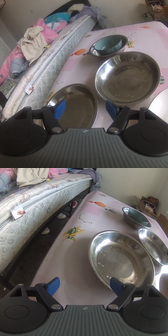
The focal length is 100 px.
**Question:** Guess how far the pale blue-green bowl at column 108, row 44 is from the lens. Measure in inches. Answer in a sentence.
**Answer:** The pale blue-green bowl at column 108, row 44 is at a depth of 15.1 in.

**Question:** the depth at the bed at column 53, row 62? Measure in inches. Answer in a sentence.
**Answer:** The depth of the bed at column 53, row 62 is 30.6 in.

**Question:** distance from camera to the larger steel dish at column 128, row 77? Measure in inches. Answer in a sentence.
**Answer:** The larger steel dish at column 128, row 77 is at a depth of 11.0 in.

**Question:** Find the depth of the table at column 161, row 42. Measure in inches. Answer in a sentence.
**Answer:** The camera depth at the table at column 161, row 42 is 11.1 in.

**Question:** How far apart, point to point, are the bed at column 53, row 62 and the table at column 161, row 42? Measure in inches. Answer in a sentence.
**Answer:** A straight line from the bed at column 53, row 62 to the table at column 161, row 42 would be 30.4 in long.

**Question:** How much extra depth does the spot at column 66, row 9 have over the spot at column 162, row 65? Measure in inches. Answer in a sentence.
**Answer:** The depth gap between the spot at column 162, row 65 and the farther spot at column 66, row 9 is 52.3 in.

